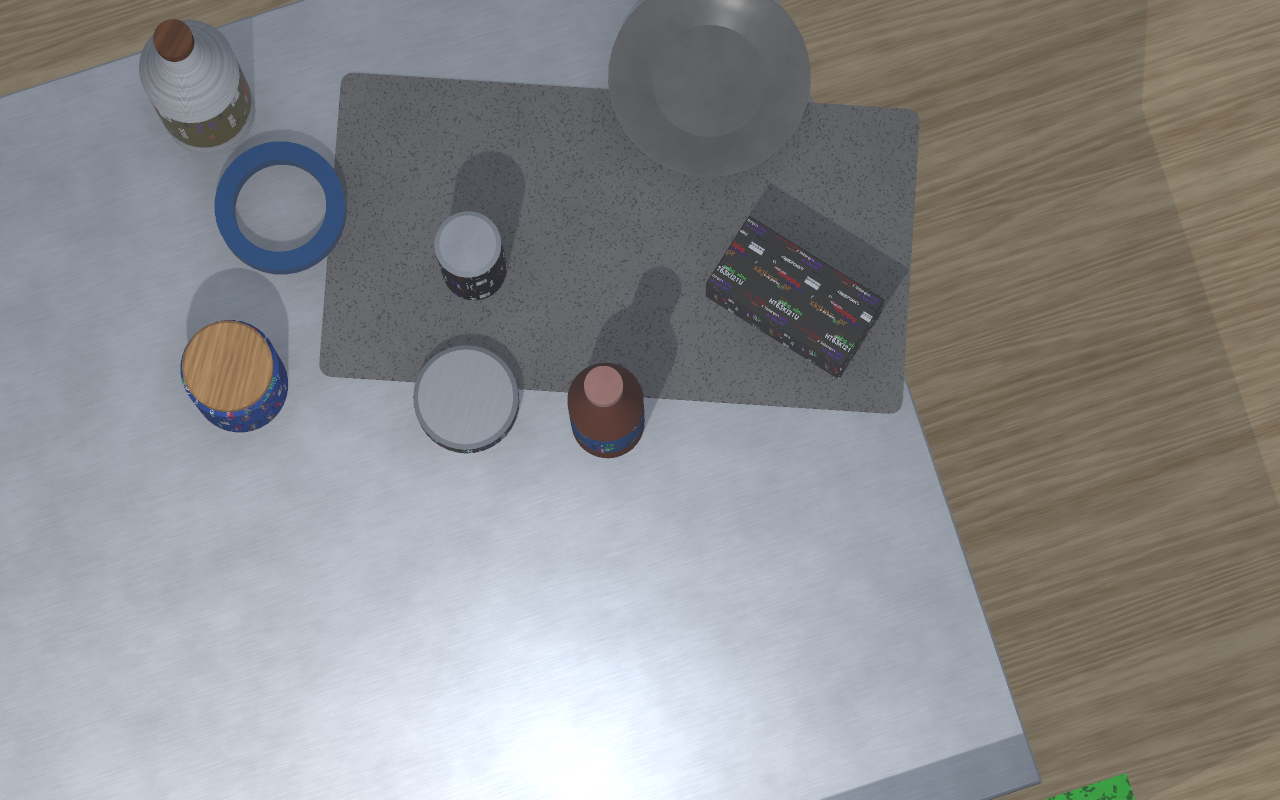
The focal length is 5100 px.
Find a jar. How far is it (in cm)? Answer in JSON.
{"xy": [234, 376], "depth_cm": 403.2}
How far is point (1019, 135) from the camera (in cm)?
509.4
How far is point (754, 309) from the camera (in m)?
4.086
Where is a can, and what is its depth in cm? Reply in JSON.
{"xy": [470, 255], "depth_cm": 403.4}
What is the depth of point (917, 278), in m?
5.077
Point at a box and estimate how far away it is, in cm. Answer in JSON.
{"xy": [794, 297], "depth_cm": 408.7}
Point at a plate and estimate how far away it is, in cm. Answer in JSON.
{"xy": [709, 82], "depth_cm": 418.2}
